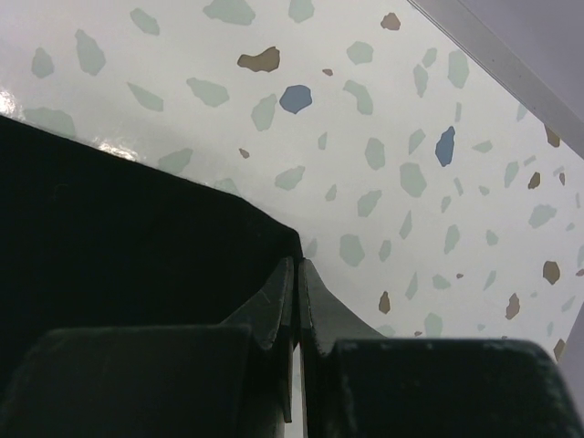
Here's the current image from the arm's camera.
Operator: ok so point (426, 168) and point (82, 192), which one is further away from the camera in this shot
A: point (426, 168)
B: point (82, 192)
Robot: A
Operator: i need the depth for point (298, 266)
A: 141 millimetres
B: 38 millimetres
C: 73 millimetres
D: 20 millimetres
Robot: A
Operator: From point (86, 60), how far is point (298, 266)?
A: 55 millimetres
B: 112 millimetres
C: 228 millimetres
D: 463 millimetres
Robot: B
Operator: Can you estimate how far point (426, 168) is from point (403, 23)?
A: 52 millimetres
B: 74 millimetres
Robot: B
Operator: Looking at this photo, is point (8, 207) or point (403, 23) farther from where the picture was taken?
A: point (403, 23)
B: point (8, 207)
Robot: A
